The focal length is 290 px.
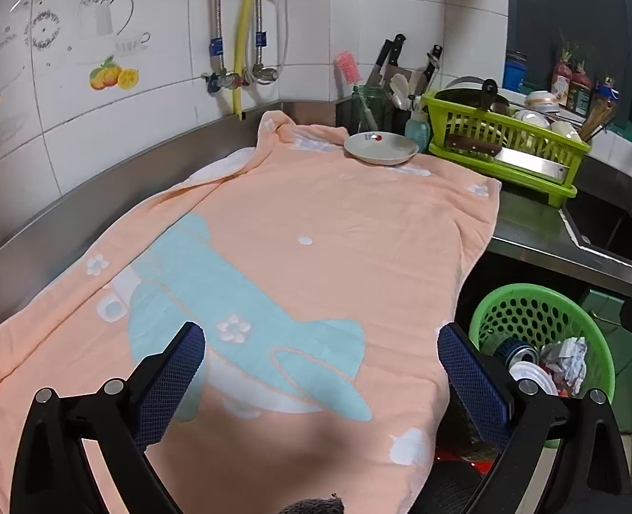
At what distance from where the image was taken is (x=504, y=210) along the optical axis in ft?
1.637

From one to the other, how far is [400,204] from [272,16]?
0.615 metres

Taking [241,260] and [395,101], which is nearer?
[241,260]

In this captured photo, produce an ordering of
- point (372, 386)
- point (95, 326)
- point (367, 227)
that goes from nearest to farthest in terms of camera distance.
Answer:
point (372, 386)
point (95, 326)
point (367, 227)

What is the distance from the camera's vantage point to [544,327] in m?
0.379

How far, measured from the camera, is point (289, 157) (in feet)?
2.176

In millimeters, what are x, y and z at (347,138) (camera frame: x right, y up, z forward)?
(81, 304, 701)

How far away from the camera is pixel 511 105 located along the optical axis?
548 mm

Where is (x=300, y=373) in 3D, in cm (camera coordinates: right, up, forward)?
(-1.5, -10.9, 25.6)

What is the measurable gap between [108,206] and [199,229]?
171mm

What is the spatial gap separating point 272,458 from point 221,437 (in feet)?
0.156

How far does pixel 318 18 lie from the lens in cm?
56.6

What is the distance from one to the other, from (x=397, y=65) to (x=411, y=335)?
0.844 m

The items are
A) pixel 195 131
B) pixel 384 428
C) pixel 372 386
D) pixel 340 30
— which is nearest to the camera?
pixel 384 428

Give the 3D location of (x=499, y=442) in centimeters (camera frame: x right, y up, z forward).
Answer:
(5.1, -5.3, 5.7)

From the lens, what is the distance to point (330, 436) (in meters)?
0.208

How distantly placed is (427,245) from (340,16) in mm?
677

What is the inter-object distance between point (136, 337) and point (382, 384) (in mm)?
267

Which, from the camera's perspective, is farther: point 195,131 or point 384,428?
point 195,131

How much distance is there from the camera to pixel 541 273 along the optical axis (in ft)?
1.380

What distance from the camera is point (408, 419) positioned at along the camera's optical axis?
0.216 metres

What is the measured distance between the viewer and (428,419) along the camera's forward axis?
21.7 centimetres

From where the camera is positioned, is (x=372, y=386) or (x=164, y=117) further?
(x=164, y=117)
